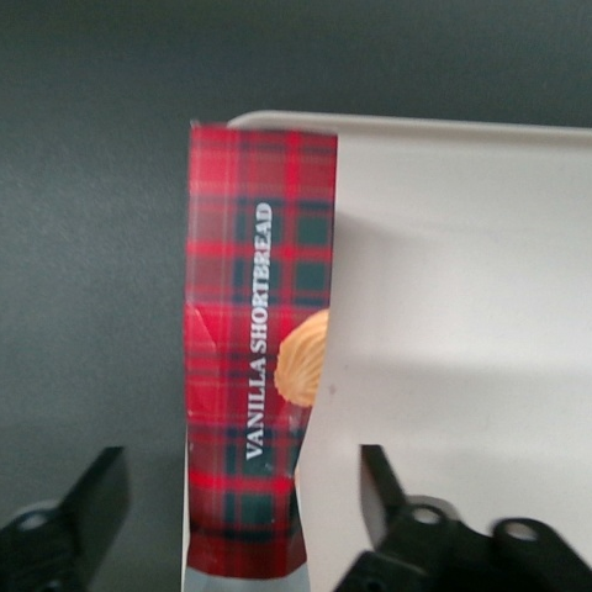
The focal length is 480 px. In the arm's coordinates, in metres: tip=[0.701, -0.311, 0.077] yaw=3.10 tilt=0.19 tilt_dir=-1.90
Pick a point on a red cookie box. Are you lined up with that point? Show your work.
Red cookie box: pixel (253, 370)
Going straight down, the gripper lands at: (239, 455)
Offset right in the image ≈ 0.005 m
Offset up in the image ≈ 0.035 m
Image right, in the arm's axes = (cos(yaw), sin(yaw)) = (cos(3.10), sin(3.10)) = (-0.999, 0.042)
Image up, in the arm's axes = (-sin(yaw), cos(yaw)) = (-0.042, -0.999)
Move = offset right * image right + offset up * image up = 0.005 * (-0.999, 0.042) + 0.035 * (-0.042, -0.999) = (-0.006, -0.035) m
Goal = tip + move = (0.701, -0.311) + (-0.006, -0.035) = (0.695, -0.346) m
Length of the move = sqrt((-0.006)^2 + (-0.035)^2) = 0.036 m
Lined up (within 0.02 m)? 0.036 >= 0.02, so no
